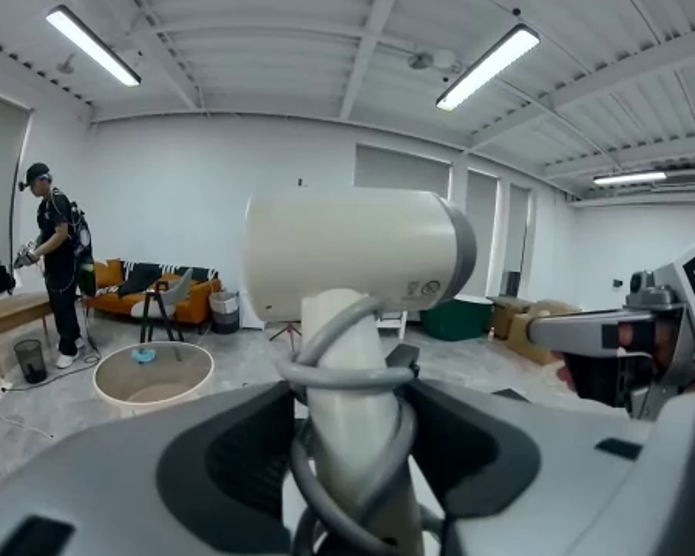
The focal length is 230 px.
Using depth, how far is the spot at (453, 156) from the spot at (159, 115)? -> 4.19 metres
What's the distance between the spot at (535, 295) and the spot at (504, 300)? -> 1.46 metres
Estimate the true distance between the spot at (243, 96) and the spot at (162, 144). -> 1.20 metres
Tell me the distance between the camera and the spot at (258, 119). -> 2.49 metres
